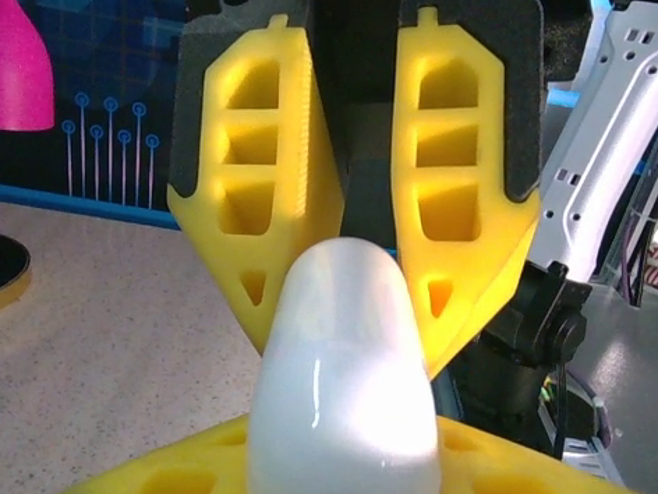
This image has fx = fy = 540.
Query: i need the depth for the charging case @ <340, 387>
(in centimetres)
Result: I'd estimate 6.0 cm.
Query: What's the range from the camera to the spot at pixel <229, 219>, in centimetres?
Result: Around 10.5 cm.
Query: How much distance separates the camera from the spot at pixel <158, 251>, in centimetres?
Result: I'd say 63.4 cm.
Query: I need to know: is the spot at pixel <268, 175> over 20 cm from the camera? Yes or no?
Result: no
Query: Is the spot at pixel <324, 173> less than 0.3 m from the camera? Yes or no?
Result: yes
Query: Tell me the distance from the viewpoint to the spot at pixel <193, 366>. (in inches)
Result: Roughly 18.3 in from the viewpoint.
